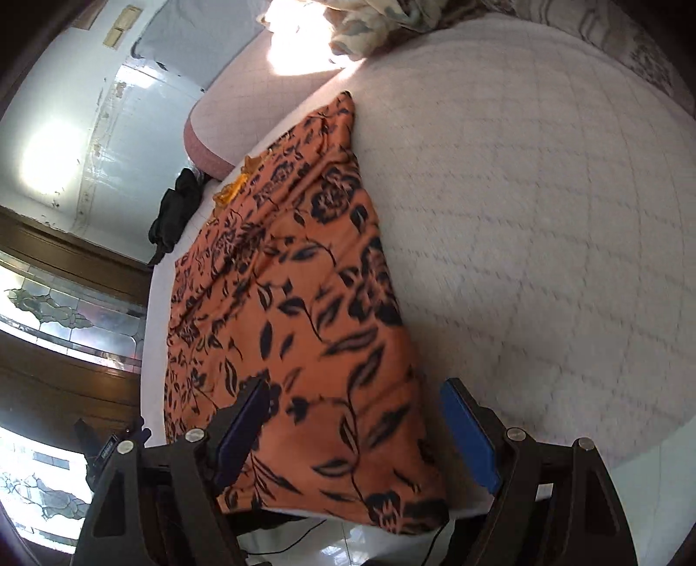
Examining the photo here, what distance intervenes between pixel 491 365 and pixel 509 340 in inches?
0.61

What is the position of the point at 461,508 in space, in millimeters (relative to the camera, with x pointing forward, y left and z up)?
(106, -59, -110)

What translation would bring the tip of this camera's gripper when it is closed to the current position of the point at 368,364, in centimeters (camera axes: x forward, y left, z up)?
(2.2, -0.8, 0.2)

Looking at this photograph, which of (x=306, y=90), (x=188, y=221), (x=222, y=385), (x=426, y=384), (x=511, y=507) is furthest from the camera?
(x=188, y=221)

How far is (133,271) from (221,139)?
3.272 ft

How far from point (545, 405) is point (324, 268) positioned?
173mm

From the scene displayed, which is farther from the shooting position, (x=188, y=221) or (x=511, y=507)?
(x=188, y=221)

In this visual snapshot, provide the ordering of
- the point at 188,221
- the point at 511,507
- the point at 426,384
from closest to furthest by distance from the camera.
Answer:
the point at 511,507, the point at 426,384, the point at 188,221

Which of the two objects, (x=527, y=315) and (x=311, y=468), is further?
(x=311, y=468)

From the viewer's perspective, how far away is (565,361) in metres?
0.096

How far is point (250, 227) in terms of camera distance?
0.296 m

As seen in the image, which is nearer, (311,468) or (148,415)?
(311,468)

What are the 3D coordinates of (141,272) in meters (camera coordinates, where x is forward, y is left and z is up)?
(1.096, 1.126, 0.172)

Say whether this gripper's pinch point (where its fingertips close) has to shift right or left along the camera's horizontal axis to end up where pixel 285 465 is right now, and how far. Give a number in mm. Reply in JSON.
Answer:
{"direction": "left", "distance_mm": 48}

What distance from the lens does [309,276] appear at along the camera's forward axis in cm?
21.1

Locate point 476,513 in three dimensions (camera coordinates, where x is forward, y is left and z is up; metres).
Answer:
(0.099, -0.066, -0.111)

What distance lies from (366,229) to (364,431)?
13.6 cm

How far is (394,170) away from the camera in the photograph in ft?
0.686

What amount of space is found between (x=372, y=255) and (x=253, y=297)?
5.03 inches

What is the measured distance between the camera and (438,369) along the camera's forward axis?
0.458ft

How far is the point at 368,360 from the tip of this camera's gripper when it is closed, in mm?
25

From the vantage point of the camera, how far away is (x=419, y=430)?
0.126 meters

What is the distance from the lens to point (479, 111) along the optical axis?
6.50 inches

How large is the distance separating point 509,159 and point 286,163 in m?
0.270

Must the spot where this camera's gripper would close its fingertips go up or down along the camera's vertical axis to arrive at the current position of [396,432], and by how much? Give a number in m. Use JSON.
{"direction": "down", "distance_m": 0.030}

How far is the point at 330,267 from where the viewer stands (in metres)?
0.201

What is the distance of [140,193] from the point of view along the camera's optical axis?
853mm
